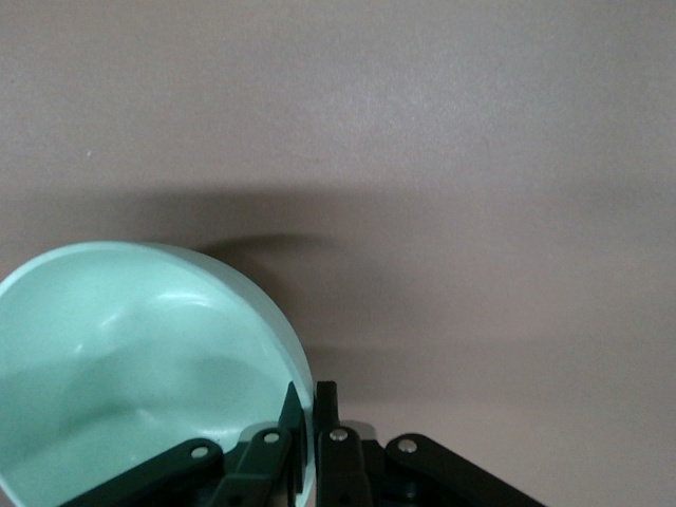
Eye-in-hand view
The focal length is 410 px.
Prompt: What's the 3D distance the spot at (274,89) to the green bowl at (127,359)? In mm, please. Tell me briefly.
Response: 139 mm or so.

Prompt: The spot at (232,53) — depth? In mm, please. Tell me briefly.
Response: Looks like 169 mm.

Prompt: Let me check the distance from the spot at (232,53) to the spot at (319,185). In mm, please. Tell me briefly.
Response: approx 65 mm

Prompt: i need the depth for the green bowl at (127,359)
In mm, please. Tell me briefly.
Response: Depth: 188 mm.

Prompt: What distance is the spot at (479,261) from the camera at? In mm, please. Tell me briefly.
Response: I'd estimate 189 mm.

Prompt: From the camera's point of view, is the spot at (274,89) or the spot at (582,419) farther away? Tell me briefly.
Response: The spot at (582,419) lies farther out.

